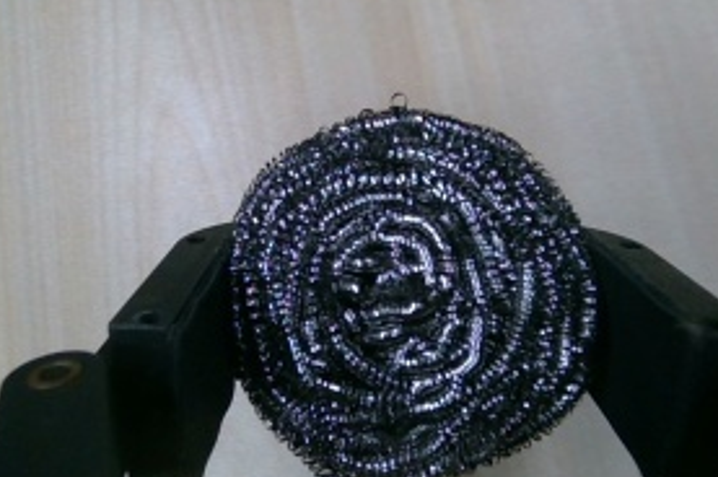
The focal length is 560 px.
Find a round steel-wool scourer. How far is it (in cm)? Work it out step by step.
Position in the image: (413, 278)
Endpoints: (238, 313), (591, 283)
Apparent size = sqrt((591 - 238)^2 + (313 - 283)^2) = 354 px
Actual size ≈ 4.7 cm
Depth = focal length * actual size / apparent size = 560 * 4.7 / 354 = 7.4 cm
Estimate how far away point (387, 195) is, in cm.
7.2
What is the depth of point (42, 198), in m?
0.150
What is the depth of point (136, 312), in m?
0.068
